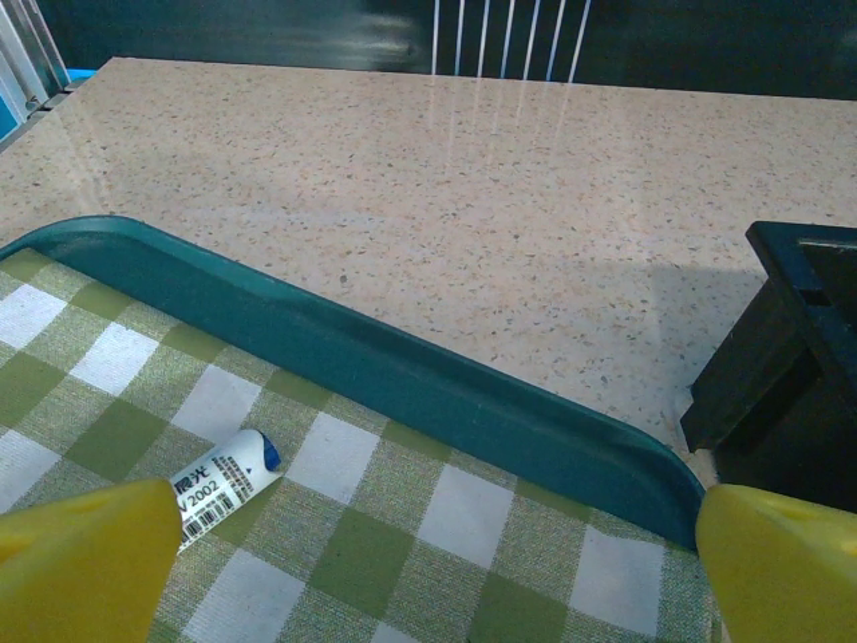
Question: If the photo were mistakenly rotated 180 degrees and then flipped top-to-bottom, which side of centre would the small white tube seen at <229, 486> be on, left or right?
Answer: right

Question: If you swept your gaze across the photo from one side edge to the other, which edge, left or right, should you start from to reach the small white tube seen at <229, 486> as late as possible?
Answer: right

